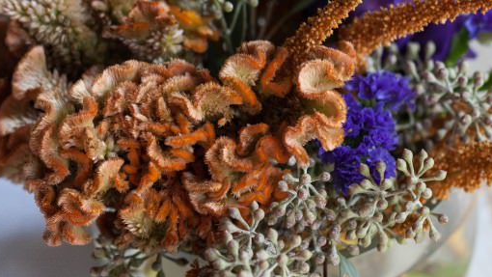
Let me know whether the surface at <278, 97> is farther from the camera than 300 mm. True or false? True
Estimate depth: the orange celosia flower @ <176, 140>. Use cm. Roughly 36.3 cm
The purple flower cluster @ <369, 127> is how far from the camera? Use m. Roughly 0.392 m
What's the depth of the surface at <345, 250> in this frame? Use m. Roughly 0.403 m
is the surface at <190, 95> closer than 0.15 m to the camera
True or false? False
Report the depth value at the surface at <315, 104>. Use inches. Roughly 14.7 in
